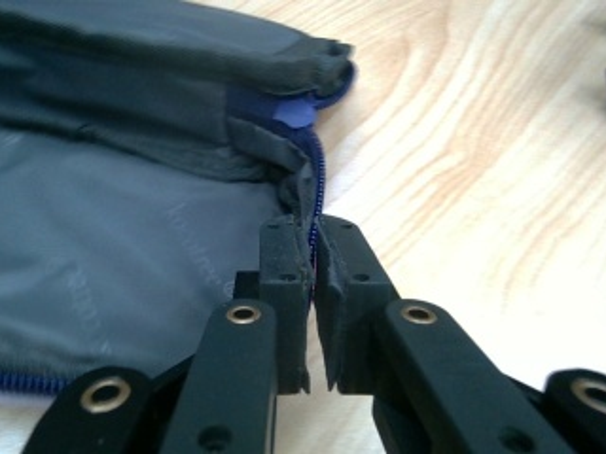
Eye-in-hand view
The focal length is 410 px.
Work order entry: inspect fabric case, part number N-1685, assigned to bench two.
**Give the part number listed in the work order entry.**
N-1685

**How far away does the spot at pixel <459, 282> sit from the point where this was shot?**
157 millimetres

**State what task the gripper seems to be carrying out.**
opening or closing a zipper

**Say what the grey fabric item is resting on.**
a light wood-grain surface

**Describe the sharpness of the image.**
slightly soft and blurry

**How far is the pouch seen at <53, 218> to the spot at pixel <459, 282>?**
156 millimetres

